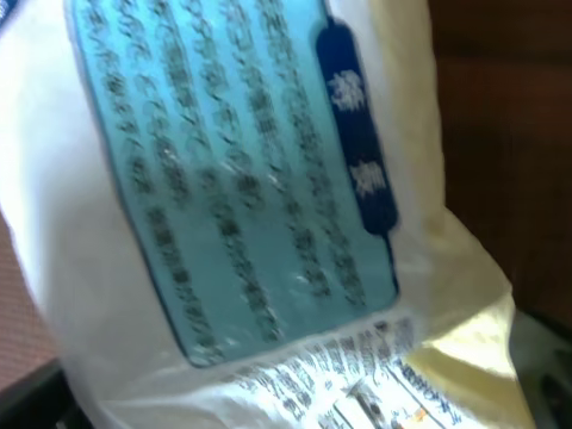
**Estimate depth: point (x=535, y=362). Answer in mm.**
Approximately 77 millimeters

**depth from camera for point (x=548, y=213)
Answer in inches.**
Approximately 3 inches

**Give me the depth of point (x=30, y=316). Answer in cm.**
Approximately 16 centimeters

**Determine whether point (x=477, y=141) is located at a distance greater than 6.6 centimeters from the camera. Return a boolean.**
True

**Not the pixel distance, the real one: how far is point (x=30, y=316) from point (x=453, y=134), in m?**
Approximately 0.17 meters

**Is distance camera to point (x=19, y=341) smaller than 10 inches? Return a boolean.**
True

